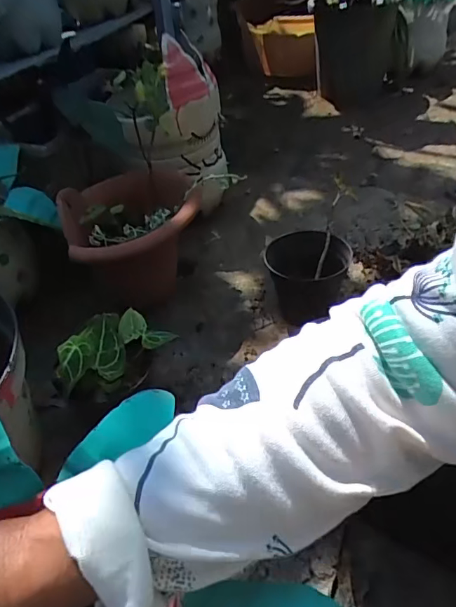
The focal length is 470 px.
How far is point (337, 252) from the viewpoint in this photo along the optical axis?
31.83 inches

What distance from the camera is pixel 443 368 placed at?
0.718 ft

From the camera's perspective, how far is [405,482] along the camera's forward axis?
0.807ft

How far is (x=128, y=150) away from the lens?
939 mm

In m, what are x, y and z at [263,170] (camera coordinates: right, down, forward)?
(0.100, -0.375, 1.320)

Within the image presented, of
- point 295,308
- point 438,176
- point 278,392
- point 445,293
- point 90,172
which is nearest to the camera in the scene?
point 445,293

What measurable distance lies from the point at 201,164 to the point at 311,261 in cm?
35.4

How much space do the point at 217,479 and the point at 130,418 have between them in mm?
126

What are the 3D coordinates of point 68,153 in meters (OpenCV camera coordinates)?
(-0.324, -0.306, 0.952)

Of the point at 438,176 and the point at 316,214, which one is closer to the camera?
the point at 316,214

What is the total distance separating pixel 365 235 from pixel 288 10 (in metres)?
1.116

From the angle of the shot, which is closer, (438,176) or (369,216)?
(369,216)

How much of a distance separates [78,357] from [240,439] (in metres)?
0.434

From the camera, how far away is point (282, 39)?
1.776m

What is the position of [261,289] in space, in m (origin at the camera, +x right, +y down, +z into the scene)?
(0.065, -0.027, 0.912)

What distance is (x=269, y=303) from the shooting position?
888 mm

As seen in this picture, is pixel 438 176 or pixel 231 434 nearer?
pixel 231 434

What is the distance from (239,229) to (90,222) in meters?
0.396

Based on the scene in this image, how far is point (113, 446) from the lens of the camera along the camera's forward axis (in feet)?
1.023

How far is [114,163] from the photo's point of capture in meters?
0.979

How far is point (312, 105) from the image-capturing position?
170.5cm

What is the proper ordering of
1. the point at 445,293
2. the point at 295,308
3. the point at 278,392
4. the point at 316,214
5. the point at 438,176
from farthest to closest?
the point at 438,176 > the point at 316,214 > the point at 295,308 > the point at 278,392 > the point at 445,293

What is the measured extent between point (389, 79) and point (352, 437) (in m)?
1.775
